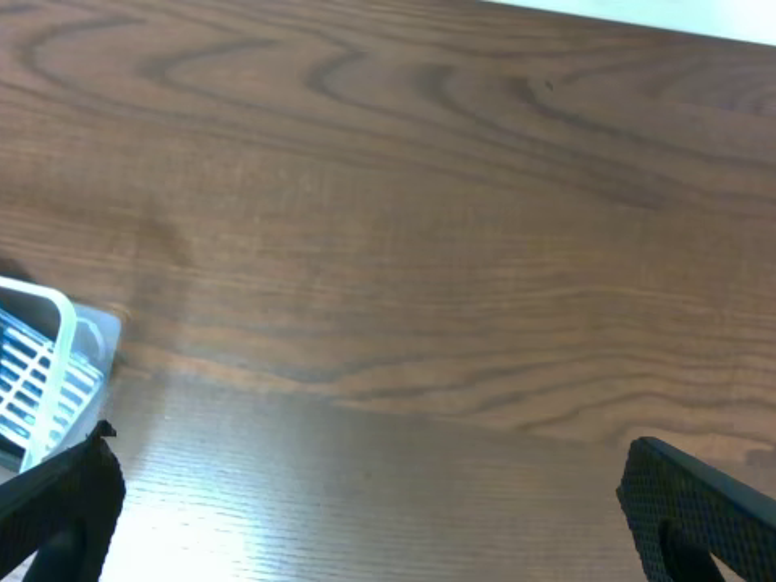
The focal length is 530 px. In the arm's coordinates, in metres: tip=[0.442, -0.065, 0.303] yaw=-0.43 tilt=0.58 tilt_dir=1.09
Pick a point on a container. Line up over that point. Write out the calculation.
Container: pixel (62, 330)
Where the gripper would land: (356, 396)
Gap right in the image ≈ -0.178 m
Gap up in the image ≈ 0.042 m
Image right, in the arm's axes = (cos(yaw), sin(yaw)) = (cos(-0.43), sin(-0.43)) = (0.909, -0.417)
Image up, in the arm's axes = (-sin(yaw), cos(yaw)) = (0.417, 0.909)
Move = gap right × image right + gap up × image up = -0.178 × (0.909, -0.417) + 0.042 × (0.417, 0.909) = (-0.144, 0.112) m
Target = tip + move = (0.442, -0.065) + (-0.144, 0.112) = (0.298, 0.047) m
Length of the move = √((-0.144)² + 0.112²) = 0.182 m
Lined up to begin with (within 0.02 m)? 0.182 ≥ 0.02, so no
